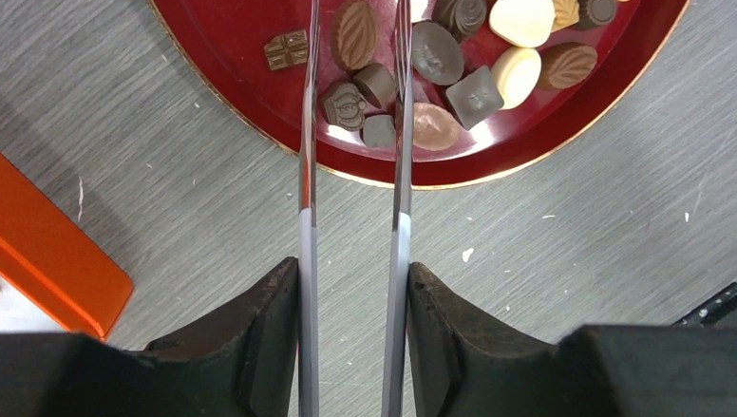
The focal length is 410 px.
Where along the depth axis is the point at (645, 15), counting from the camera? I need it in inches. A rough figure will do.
About 10 in from the camera.

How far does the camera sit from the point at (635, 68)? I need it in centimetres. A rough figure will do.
24 cm.

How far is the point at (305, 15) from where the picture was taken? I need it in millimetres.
The camera is 213 mm from the point at (305, 15).

